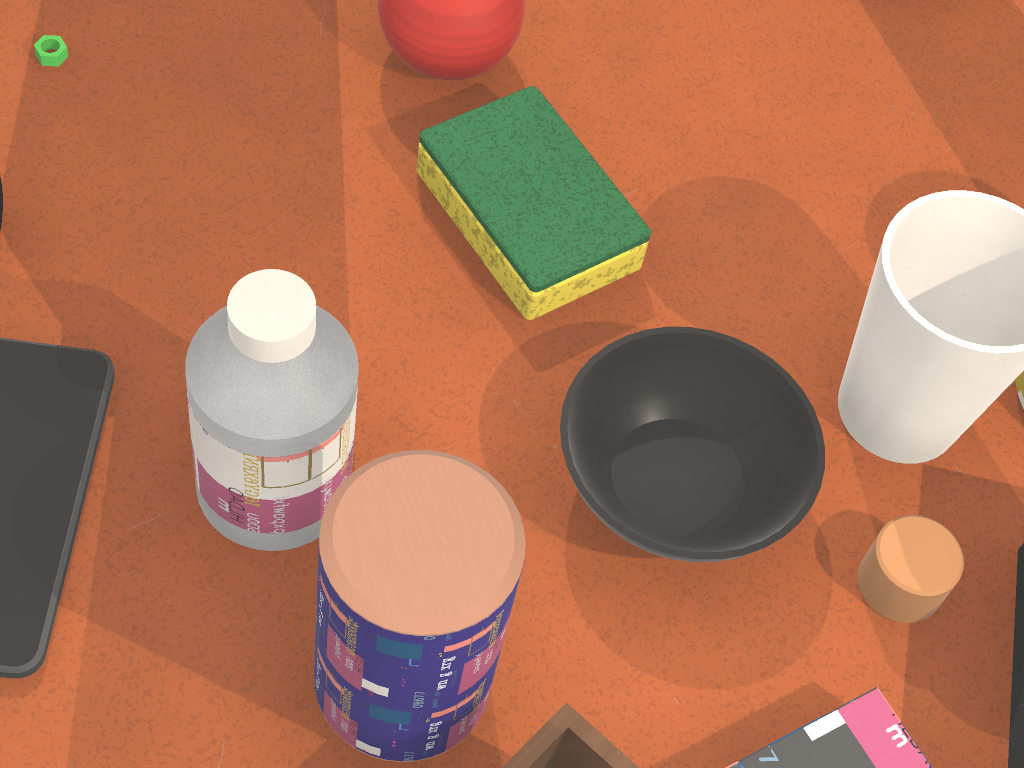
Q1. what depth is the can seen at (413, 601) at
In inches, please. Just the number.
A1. 21.0

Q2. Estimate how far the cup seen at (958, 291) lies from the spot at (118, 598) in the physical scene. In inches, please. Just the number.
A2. 14.2

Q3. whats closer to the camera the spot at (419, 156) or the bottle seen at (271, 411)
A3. bottle seen at (271, 411)

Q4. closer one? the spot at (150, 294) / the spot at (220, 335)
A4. spot at (220, 335)

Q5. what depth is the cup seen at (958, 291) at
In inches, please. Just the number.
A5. 28.0

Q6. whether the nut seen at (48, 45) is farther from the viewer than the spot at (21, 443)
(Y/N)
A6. Y

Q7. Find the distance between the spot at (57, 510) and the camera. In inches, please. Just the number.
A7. 26.0

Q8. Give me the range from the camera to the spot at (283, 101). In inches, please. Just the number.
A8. 31.2

